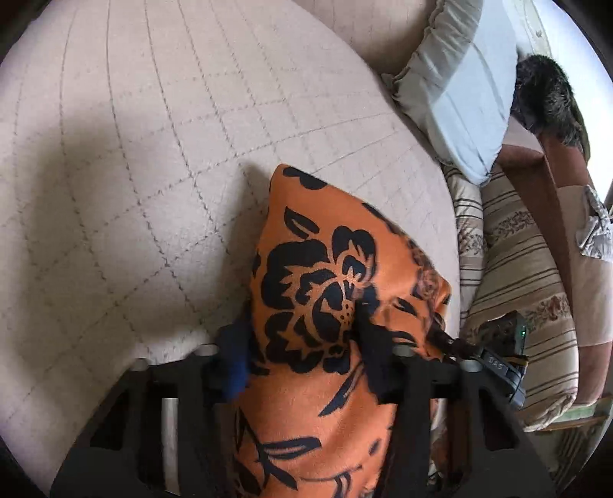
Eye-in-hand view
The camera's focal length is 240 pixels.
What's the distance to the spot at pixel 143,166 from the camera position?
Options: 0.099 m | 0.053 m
0.099 m
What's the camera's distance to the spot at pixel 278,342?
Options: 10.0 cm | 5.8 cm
10.0 cm
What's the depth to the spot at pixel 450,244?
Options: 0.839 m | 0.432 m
0.432 m
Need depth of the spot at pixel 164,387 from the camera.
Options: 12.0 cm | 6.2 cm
6.2 cm
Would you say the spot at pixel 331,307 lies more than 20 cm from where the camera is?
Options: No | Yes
No
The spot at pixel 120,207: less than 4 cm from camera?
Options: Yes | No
No
